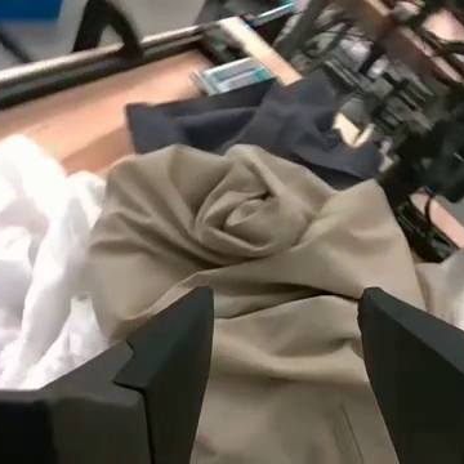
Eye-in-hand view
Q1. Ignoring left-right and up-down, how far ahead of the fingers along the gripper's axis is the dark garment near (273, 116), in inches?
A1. around 14.2 in

